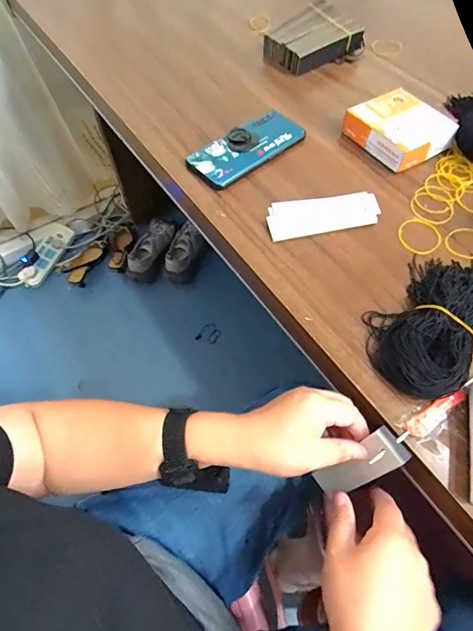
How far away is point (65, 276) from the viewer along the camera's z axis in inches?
51.15

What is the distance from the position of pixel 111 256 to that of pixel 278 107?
34.55 inches

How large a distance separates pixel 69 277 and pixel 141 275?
0.752 feet

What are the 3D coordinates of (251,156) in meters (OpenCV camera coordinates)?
(0.019, -0.206, 0.502)

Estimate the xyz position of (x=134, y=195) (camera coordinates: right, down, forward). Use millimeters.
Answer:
(-368, -434, 1398)

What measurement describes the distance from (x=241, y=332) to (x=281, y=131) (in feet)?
2.555

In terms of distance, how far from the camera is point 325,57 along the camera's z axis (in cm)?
60.9

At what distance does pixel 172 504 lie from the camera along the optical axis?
42.4cm

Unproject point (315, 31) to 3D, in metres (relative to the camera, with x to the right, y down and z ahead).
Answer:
(0.122, -0.438, 0.599)

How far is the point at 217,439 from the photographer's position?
1.090 feet

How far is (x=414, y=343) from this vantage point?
0.346 m

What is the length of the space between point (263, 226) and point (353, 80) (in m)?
0.347

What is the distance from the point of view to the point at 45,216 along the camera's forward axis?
4.473 ft

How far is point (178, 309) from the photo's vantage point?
129.6cm

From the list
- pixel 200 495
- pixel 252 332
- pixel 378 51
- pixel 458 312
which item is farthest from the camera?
pixel 252 332

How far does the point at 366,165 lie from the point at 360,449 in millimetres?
364

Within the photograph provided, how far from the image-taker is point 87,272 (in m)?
1.286

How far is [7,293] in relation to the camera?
4.174ft

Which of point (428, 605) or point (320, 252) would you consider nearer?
point (428, 605)

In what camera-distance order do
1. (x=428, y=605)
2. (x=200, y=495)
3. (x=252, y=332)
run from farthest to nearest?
(x=252, y=332) → (x=200, y=495) → (x=428, y=605)

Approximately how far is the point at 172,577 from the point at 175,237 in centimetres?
110.2

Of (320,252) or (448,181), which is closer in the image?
(320,252)
